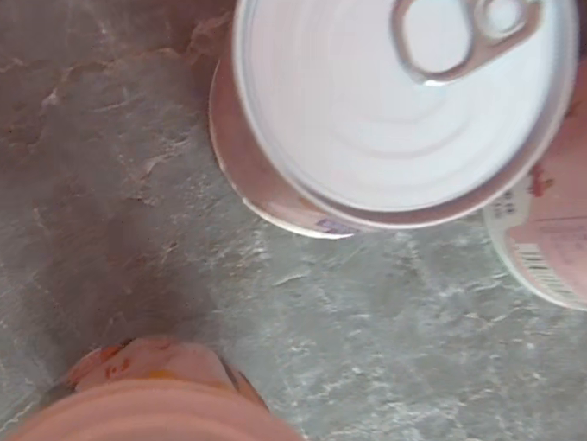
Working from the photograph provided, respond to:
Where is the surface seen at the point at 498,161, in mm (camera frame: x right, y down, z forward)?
(44, -12, 147)

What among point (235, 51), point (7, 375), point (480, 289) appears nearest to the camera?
point (235, 51)

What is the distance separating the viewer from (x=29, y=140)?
178 millimetres

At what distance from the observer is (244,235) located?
19.2 cm

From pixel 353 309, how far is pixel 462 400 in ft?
0.150

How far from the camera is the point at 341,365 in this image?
19.8 centimetres

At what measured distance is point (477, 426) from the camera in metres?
0.207

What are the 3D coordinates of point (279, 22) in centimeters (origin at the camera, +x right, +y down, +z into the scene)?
(-0.5, -4.0, 13.5)

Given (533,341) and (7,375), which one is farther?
(533,341)

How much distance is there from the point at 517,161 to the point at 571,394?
10.3 centimetres

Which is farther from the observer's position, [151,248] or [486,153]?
[151,248]

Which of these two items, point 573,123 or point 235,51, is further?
point 573,123

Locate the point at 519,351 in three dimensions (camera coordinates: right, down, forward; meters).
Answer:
(0.071, 0.041, 0.211)

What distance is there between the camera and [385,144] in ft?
0.463

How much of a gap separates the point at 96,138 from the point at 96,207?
0.021m

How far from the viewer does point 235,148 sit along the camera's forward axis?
169 millimetres

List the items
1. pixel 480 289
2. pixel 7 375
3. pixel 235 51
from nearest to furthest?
pixel 235 51
pixel 7 375
pixel 480 289

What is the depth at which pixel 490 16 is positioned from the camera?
0.146 m

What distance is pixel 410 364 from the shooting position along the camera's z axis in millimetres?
203

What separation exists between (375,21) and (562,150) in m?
0.066

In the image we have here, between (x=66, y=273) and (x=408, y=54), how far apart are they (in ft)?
0.379

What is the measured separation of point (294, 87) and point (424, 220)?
4.0 cm

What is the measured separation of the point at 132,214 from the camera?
0.184 meters
